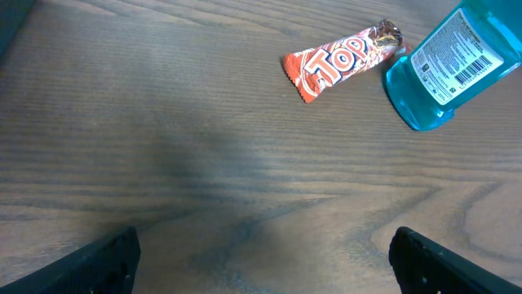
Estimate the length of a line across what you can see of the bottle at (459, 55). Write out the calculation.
Actual size ≈ 6.5 cm
Endpoints: (437, 27), (484, 88)
Size in pixels = sqrt((484 - 437)^2 + (88 - 27)^2) = 77 px
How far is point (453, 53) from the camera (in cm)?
21.7
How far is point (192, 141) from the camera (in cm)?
20.3
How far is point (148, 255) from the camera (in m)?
0.162
